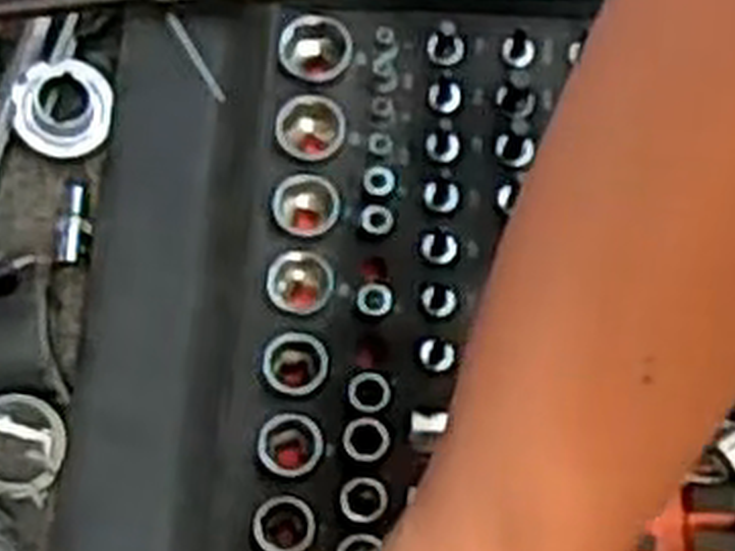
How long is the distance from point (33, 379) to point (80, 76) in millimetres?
104

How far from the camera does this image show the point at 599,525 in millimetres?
370

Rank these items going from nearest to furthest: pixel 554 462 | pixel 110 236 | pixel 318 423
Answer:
pixel 554 462
pixel 110 236
pixel 318 423

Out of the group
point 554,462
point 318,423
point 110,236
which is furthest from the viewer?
point 318,423

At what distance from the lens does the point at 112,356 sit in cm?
42.2

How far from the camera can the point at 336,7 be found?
64.9 cm

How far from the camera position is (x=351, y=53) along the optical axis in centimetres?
64.7

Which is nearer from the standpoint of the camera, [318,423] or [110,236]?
[110,236]

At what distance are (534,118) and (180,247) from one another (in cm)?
24.4

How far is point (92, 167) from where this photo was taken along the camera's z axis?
465 millimetres

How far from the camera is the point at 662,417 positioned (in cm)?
35.1

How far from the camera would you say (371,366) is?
59.4 cm

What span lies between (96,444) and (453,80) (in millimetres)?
289

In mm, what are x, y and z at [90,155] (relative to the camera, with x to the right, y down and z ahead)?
(-89, -38, 466)

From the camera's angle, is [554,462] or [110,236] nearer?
[554,462]

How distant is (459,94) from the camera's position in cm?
63.8

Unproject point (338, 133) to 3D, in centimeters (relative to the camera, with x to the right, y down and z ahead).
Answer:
(-1.2, -6.2, 63.2)

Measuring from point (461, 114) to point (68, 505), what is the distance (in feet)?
0.97

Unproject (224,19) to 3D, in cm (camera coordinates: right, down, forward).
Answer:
(-4.5, -8.0, 45.9)

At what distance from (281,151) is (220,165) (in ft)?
0.63

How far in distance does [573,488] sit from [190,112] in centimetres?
17.1

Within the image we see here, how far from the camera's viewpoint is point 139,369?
0.42 m
